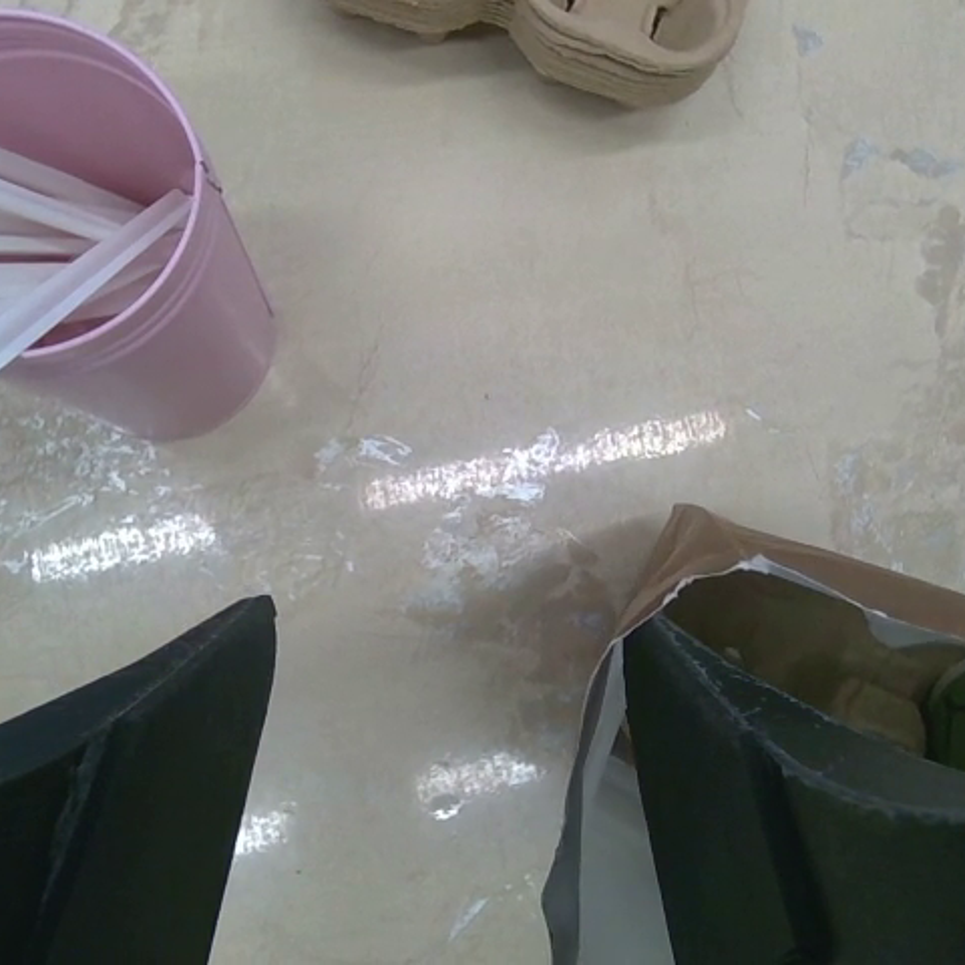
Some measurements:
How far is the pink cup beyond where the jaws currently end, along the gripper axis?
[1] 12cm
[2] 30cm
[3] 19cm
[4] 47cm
[3] 19cm
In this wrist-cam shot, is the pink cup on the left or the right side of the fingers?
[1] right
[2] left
[2] left
